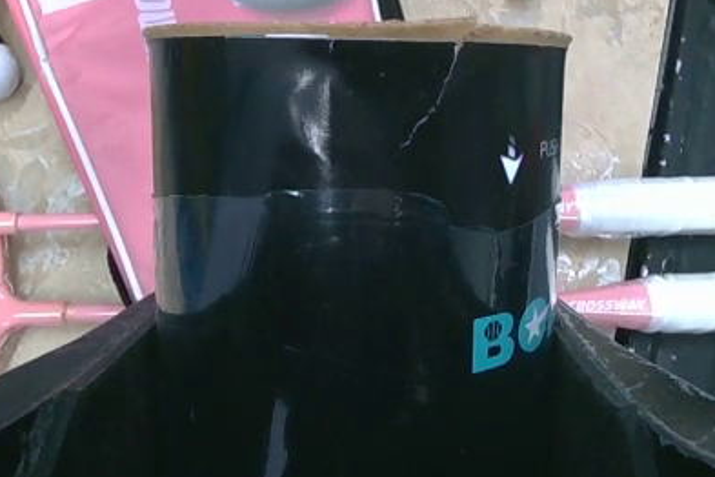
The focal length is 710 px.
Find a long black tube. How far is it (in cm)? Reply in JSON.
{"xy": [352, 292], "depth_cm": 9.2}
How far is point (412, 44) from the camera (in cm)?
8.6
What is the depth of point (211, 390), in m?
0.100
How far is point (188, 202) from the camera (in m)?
0.098
